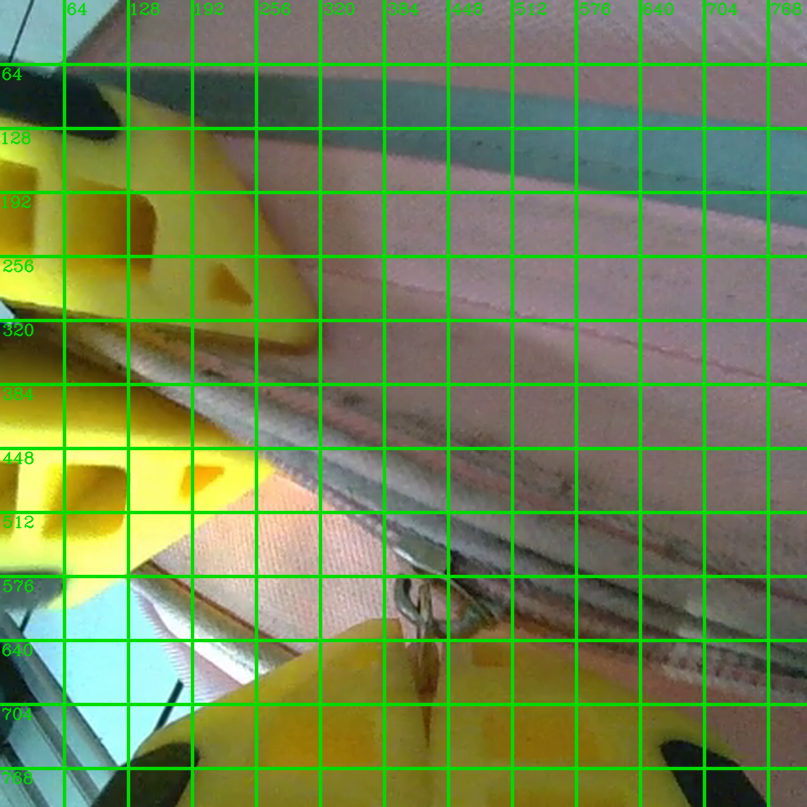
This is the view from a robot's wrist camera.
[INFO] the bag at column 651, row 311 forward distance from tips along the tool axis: 1 in
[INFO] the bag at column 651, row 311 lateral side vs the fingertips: right
